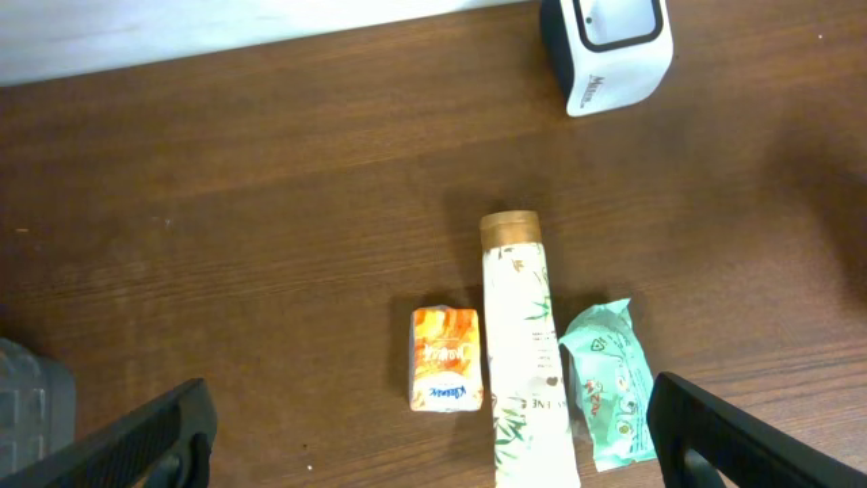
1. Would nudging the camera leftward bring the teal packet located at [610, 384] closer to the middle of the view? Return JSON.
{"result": "no"}
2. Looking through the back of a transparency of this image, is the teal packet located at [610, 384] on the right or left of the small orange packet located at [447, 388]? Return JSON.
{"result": "left"}
